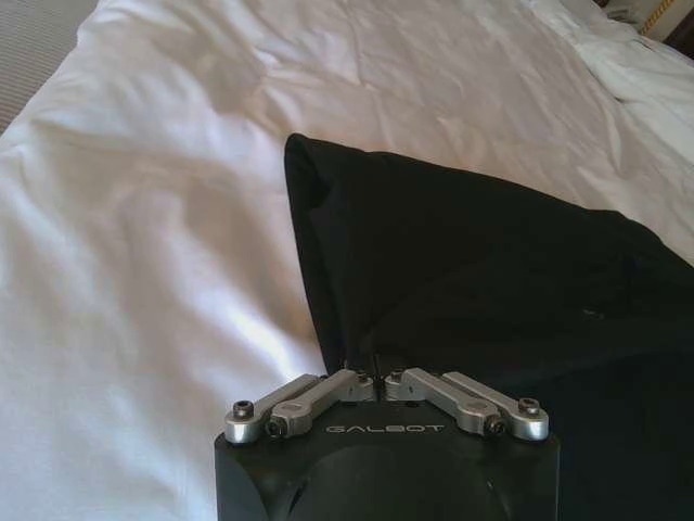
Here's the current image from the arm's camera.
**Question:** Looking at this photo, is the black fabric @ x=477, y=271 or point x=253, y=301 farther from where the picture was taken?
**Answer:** the black fabric @ x=477, y=271

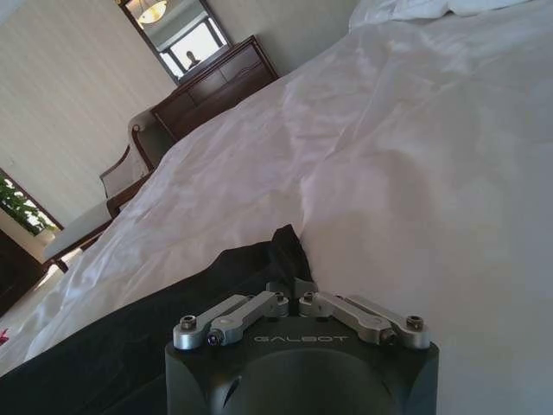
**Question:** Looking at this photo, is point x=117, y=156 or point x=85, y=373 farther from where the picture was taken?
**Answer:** point x=117, y=156

